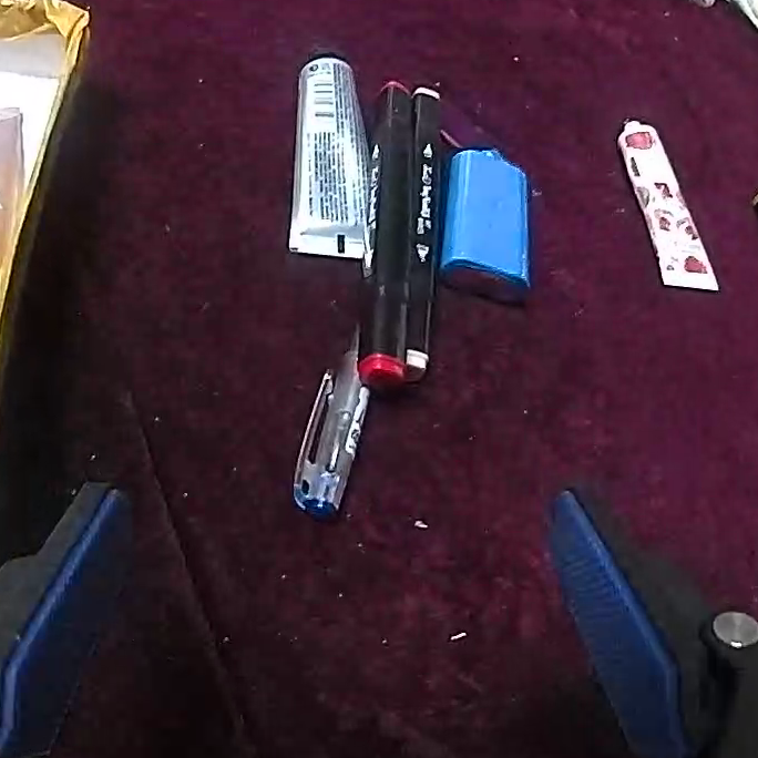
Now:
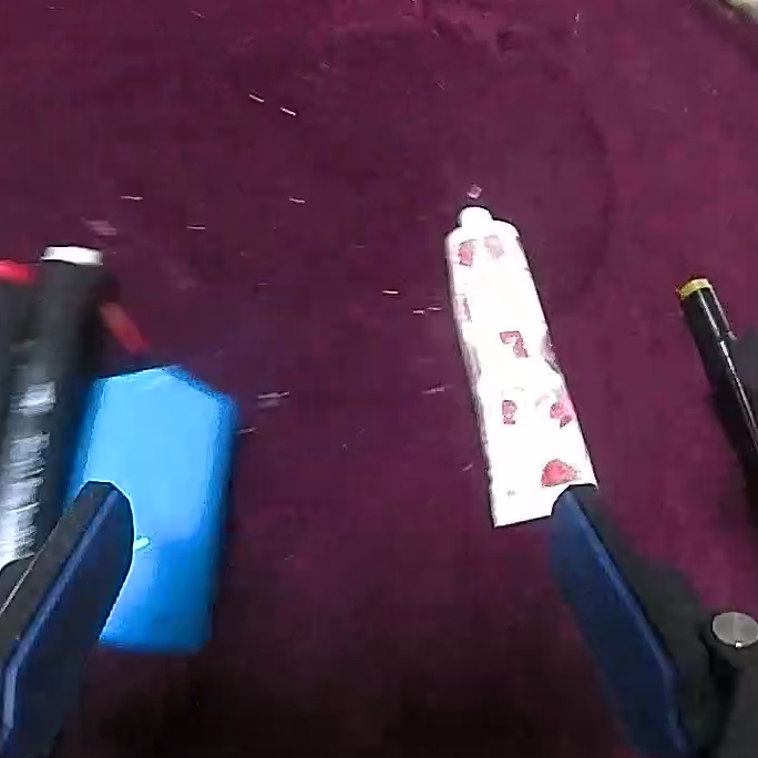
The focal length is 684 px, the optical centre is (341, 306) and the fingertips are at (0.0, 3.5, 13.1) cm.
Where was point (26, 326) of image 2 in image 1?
[413, 119]
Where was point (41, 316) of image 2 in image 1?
[418, 117]
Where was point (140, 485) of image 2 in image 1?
[490, 200]
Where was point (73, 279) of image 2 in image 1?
[430, 104]
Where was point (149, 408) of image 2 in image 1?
[487, 166]
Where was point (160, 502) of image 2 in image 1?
[500, 212]
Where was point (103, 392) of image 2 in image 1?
[459, 158]
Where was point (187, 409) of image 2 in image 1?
[508, 171]
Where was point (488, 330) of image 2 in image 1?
[648, 181]
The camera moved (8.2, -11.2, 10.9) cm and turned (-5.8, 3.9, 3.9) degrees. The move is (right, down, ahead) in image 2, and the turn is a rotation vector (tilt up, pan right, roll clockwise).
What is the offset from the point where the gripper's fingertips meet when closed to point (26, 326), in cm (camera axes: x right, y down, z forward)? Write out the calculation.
In image 1: (413, 119)
Lens distortion: too large to triangulate
Estimated depth: about 15.7 cm
Right of the camera: about -7.8 cm
Down from the camera: about 0.5 cm
From the fingertips = (right, down, depth) - fingertips = (-7.8, 0.5, 15.7) - (0.0, 3.5, 13.1) = (-7.8, -3.0, 2.6) cm
Between the fingers? no
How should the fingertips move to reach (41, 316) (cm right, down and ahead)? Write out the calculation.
In image 1: (418, 117)
Lens distortion: too large to triangulate
Estimated depth: about 16.1 cm
Right of the camera: about -7.6 cm
Down from the camera: about 0.3 cm
From the fingertips = (right, down, depth) - fingertips = (-7.6, 0.3, 16.1) - (0.0, 3.5, 13.1) = (-7.6, -3.2, 3.0) cm
Between the fingers? no
